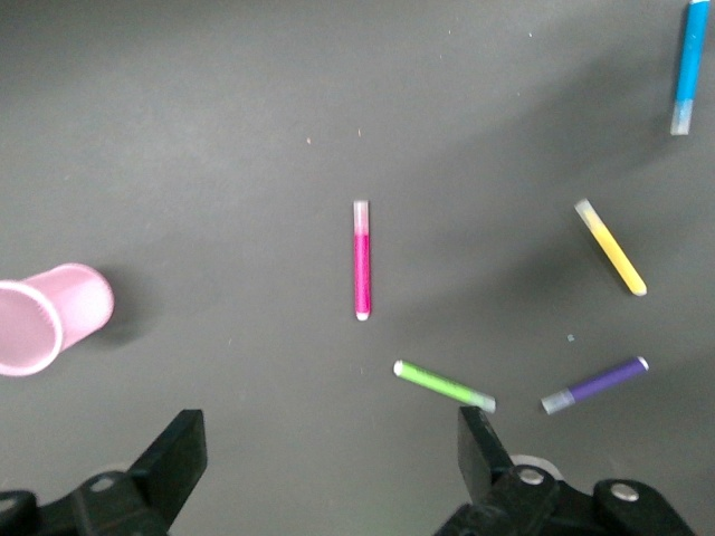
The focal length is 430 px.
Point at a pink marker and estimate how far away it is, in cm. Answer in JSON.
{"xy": [361, 206], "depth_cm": 47.4}
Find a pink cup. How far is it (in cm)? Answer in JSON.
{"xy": [50, 309], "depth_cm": 39.6}
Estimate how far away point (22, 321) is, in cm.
45.9
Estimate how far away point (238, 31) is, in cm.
43.7
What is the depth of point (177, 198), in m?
0.471
